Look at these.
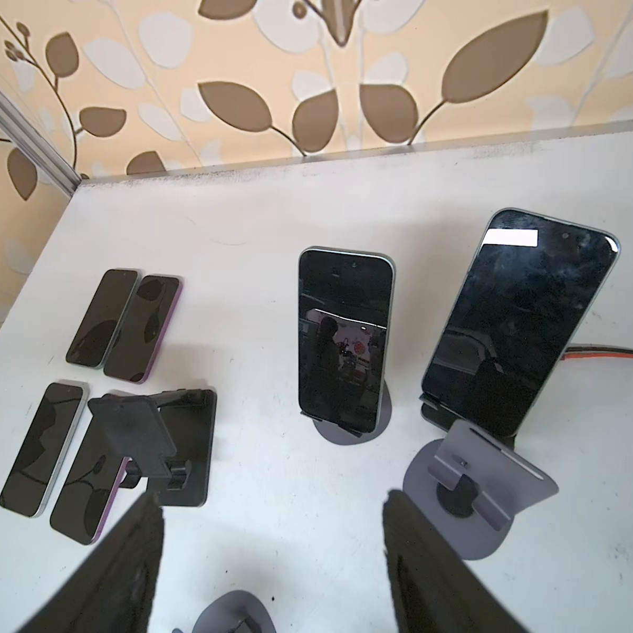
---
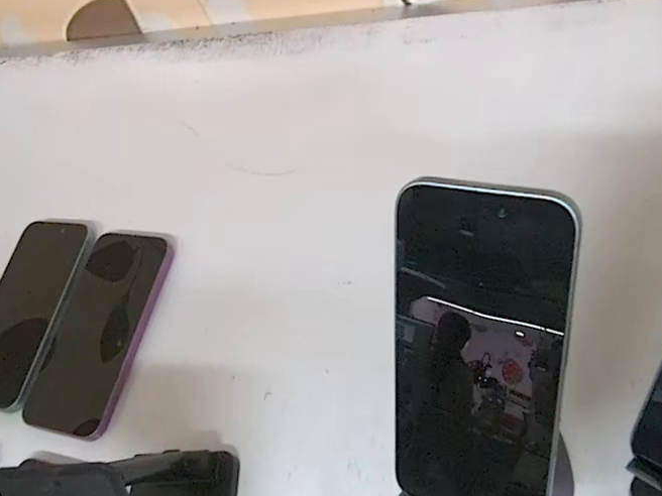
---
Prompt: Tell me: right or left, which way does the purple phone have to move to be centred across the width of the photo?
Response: Right.

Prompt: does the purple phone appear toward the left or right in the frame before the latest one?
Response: Left.

